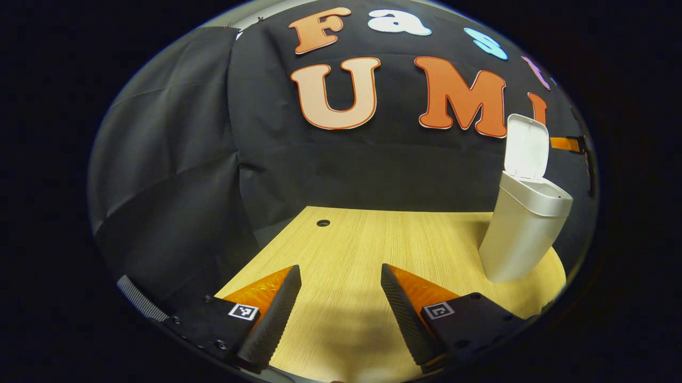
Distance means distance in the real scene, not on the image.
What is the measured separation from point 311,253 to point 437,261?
30.8 cm

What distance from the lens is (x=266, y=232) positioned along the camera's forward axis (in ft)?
2.131

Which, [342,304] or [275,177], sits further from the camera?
[275,177]

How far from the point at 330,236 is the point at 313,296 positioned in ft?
0.704

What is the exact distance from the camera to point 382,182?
506 millimetres

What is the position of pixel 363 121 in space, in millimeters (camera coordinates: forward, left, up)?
(425, -62, 231)

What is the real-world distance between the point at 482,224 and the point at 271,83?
0.886 meters

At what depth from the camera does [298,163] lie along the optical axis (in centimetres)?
53.8

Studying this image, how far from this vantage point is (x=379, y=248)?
405 millimetres

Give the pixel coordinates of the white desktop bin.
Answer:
[525, 228]

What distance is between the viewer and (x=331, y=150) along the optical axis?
0.493 m

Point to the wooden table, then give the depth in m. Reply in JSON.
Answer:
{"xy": [362, 239], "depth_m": 0.445}

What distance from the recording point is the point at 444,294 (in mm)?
79

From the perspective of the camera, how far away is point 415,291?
0.092 meters

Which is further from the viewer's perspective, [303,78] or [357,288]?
[303,78]

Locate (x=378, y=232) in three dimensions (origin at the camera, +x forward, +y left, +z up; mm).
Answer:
(467, -107, -121)

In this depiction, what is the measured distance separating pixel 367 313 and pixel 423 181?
420 mm

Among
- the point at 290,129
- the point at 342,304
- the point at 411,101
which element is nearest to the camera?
the point at 342,304

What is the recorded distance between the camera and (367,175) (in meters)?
0.505
